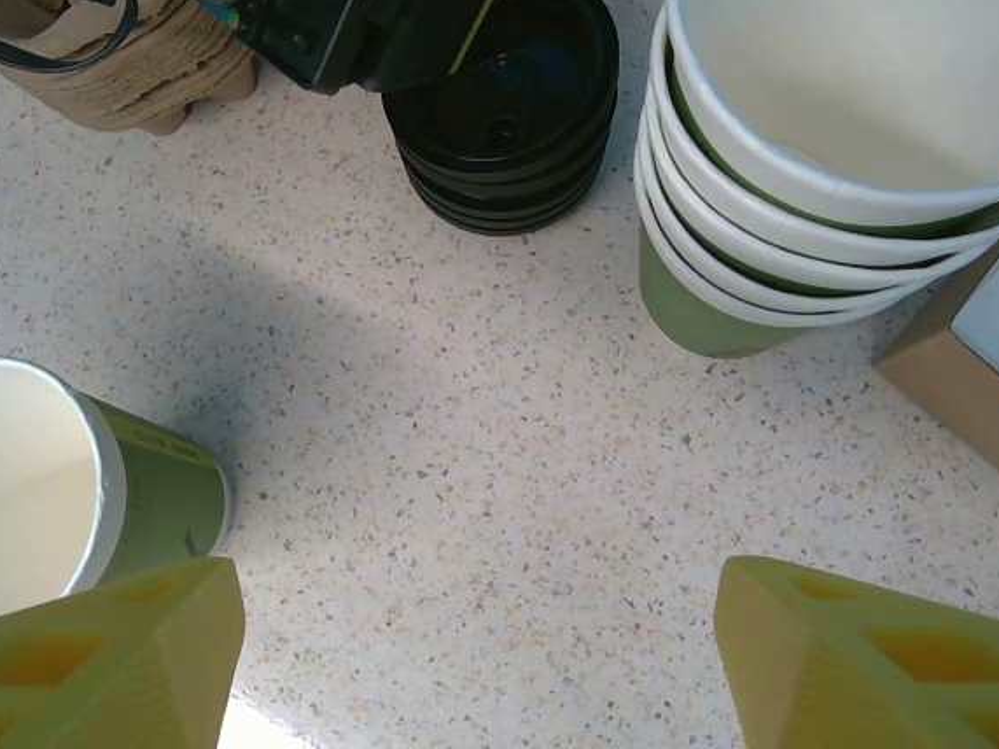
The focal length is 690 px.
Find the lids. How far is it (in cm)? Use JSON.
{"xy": [508, 84], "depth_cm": 28.3}
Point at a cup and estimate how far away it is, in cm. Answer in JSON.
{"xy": [30, 469], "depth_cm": 25.6}
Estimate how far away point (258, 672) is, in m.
0.279
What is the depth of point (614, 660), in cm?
26.3
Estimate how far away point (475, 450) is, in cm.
29.1
